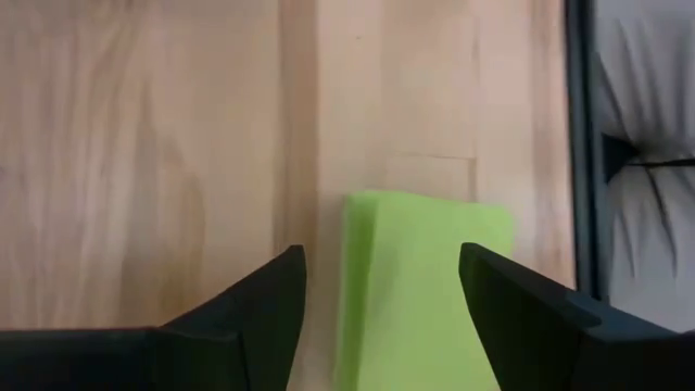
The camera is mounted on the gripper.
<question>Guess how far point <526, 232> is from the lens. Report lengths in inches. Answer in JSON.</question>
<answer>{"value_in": 6.6}</answer>
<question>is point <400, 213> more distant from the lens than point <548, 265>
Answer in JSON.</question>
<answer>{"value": false}</answer>
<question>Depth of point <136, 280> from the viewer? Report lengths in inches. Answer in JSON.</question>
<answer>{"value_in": 4.6}</answer>
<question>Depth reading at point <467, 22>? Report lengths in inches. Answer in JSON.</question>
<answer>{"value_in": 6.4}</answer>
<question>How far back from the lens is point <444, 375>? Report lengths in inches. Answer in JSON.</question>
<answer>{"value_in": 5.4}</answer>
